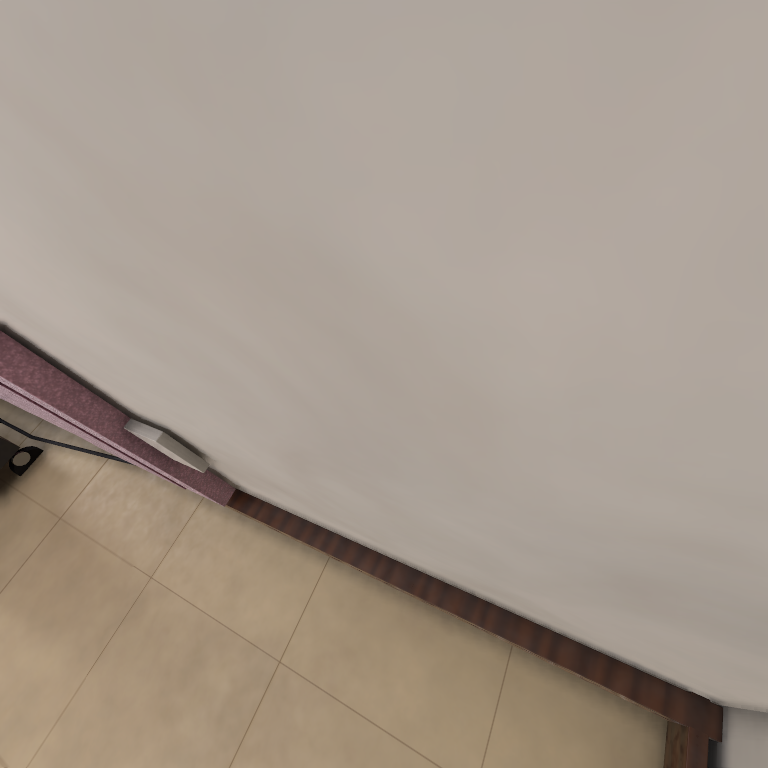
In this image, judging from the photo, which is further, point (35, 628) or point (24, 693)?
point (35, 628)

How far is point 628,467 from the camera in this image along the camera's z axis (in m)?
0.224

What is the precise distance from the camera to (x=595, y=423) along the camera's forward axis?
0.666ft

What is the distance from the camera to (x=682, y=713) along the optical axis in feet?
2.561

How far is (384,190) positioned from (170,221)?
13.5 cm

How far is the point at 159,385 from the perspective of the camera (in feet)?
1.813

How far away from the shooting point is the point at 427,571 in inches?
39.53

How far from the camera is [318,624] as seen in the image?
114.3cm

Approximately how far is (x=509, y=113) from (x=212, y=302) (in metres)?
0.224

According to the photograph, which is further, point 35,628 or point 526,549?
point 35,628

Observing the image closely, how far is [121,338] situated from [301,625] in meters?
1.023

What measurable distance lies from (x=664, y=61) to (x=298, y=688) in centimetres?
134.0

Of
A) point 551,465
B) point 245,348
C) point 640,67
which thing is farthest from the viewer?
point 245,348

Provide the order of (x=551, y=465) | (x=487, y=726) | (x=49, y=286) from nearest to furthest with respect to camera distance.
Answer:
(x=551, y=465) < (x=49, y=286) < (x=487, y=726)

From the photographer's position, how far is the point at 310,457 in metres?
0.526

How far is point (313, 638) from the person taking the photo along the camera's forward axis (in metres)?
1.126

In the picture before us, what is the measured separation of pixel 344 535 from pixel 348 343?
3.270 ft

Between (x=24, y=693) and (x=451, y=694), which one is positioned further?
(x=24, y=693)

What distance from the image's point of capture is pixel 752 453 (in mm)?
173

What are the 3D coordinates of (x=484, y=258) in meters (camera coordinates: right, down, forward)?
(0.037, -0.046, 0.148)

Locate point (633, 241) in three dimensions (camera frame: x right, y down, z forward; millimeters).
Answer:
(74, -42, 120)

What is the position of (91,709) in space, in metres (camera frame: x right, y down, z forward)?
(-0.835, 0.929, 1.161)

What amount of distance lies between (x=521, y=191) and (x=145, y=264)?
248 millimetres
